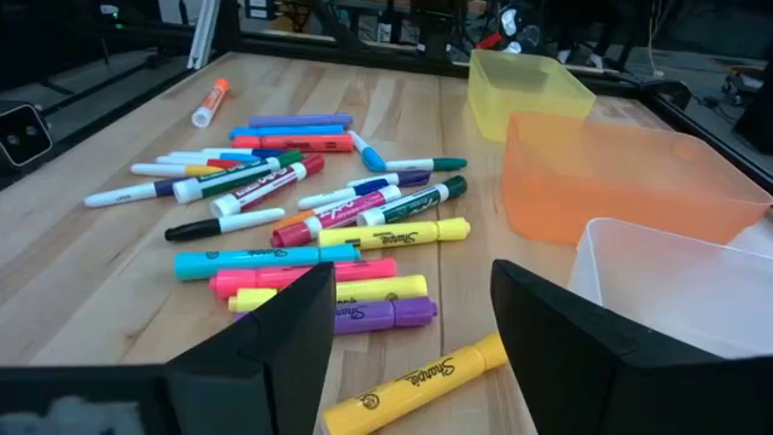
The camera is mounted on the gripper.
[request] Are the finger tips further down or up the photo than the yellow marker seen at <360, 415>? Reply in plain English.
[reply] In the photo, the finger tips appear further up.
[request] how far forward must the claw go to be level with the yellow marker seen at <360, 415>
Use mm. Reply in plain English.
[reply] The yellow marker seen at <360, 415> is 44 millimeters ahead.
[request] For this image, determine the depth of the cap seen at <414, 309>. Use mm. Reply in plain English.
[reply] 244 millimeters, roughly.
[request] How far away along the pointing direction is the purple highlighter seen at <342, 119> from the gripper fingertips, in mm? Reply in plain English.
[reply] Estimated 380 millimeters.
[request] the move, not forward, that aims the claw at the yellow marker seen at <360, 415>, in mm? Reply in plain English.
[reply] Slide 22 millimeters left and 98 millimeters down.
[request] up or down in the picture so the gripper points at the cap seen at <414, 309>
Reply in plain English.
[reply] I'd say down.
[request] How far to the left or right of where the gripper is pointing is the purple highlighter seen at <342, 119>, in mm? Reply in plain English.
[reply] My estimate is 60 millimeters left.
